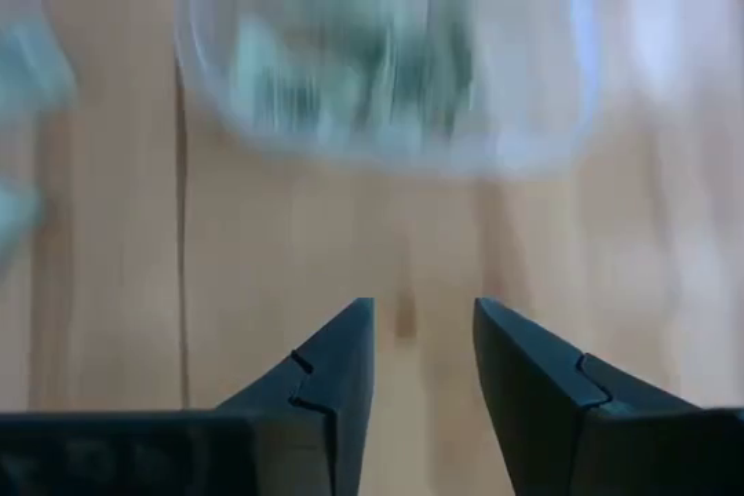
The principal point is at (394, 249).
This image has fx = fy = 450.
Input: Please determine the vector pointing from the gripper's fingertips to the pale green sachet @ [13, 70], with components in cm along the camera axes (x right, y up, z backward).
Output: [-13.3, 7.5, -3.5]
